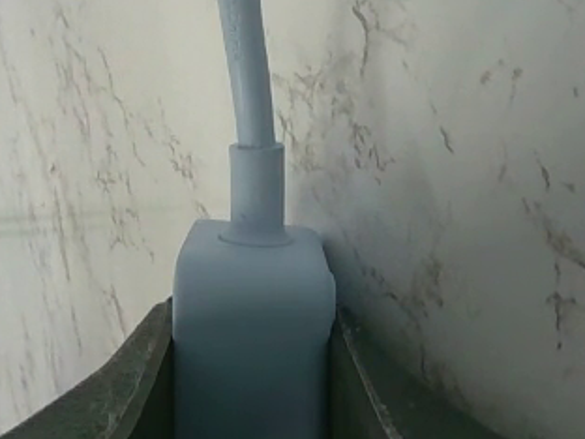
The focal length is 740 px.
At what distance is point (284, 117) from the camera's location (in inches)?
6.70

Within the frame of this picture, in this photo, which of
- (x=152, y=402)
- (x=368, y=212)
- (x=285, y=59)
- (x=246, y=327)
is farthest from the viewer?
(x=285, y=59)

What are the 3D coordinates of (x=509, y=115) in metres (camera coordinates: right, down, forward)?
(0.033, -0.016, 0.112)

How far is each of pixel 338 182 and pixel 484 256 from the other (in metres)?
0.043

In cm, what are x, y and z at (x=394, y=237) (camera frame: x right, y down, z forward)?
(1.9, 0.3, 13.8)

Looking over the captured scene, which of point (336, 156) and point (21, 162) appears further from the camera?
point (21, 162)

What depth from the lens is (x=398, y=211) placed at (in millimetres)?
136

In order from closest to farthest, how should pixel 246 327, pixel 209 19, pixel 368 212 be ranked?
pixel 246 327
pixel 368 212
pixel 209 19

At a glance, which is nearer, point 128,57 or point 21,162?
point 128,57

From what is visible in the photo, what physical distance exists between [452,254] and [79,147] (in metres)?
0.246

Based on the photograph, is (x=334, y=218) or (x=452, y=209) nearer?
(x=452, y=209)

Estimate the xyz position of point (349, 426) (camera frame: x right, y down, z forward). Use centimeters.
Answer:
(0.7, 2.4, 8.5)

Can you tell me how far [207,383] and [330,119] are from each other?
61 millimetres

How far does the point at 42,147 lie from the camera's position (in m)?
0.403

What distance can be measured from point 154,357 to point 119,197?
0.181m

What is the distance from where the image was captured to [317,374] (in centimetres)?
12.4

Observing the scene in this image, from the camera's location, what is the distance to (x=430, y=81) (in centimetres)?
12.6

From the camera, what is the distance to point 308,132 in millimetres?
162

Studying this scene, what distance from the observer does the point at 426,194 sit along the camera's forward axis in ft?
0.424

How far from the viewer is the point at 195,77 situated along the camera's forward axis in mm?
212

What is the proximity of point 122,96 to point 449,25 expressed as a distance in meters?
0.176

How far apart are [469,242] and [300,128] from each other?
0.185 feet

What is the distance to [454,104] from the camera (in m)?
0.122
